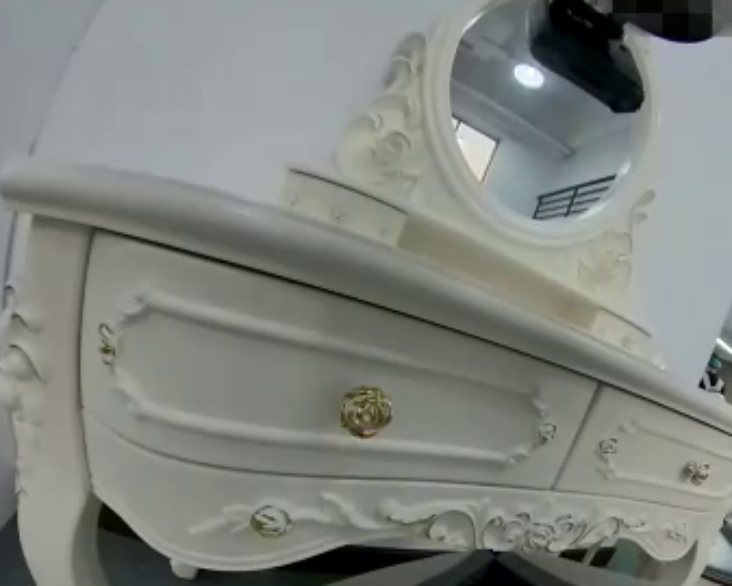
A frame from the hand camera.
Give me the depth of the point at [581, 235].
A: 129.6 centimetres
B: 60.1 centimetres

B

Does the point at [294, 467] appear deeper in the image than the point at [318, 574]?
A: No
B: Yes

A

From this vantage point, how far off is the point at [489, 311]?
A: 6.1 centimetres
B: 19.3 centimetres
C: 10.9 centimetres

B

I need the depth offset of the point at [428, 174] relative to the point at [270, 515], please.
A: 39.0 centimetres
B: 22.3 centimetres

A

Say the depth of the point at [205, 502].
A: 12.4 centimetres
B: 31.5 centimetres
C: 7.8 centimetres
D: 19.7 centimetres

D

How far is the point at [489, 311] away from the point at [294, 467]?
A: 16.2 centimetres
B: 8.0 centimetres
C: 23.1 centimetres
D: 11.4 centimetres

A

